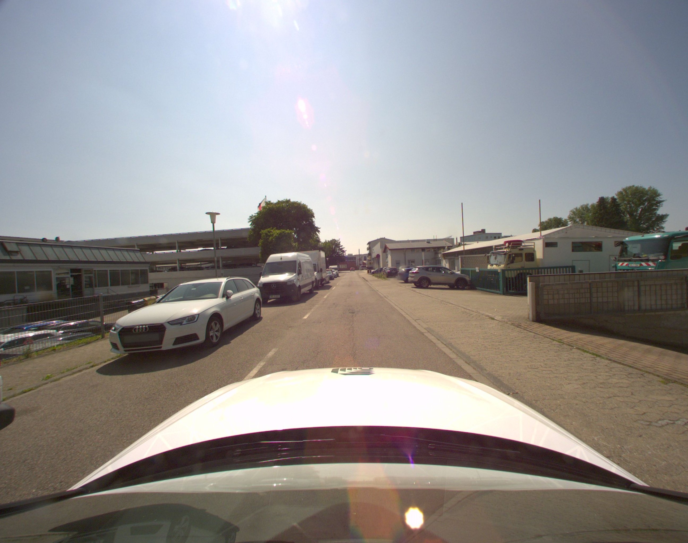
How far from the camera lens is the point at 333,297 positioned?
15.1 metres

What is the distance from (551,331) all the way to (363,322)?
4.61 metres

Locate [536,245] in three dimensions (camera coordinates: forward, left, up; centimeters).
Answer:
(1590, -1161, 151)

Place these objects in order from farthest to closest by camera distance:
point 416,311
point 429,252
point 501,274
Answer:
point 429,252, point 501,274, point 416,311

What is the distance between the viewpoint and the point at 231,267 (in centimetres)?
4338

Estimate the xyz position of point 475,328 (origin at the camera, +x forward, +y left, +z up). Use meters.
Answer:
(6.50, -3.20, -1.45)

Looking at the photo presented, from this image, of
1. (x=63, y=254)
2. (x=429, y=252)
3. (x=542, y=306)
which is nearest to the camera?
(x=542, y=306)

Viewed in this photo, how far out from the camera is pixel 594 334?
5988 mm

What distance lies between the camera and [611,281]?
6537 millimetres

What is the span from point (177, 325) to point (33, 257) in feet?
110

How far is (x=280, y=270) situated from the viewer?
14.5m

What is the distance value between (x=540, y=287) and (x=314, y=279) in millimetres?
13892

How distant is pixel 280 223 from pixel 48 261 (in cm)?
2315

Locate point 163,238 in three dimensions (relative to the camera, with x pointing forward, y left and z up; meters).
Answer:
(43.12, 31.04, 5.18)

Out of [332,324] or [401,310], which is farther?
[401,310]

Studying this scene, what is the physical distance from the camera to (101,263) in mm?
30063

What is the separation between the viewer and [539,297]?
6.66m

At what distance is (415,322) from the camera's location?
24.9ft

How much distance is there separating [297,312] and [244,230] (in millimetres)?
35043

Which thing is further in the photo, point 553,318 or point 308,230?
point 308,230

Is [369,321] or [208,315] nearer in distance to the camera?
[208,315]

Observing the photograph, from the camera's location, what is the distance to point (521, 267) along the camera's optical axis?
15.6 m

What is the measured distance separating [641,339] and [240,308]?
1054cm
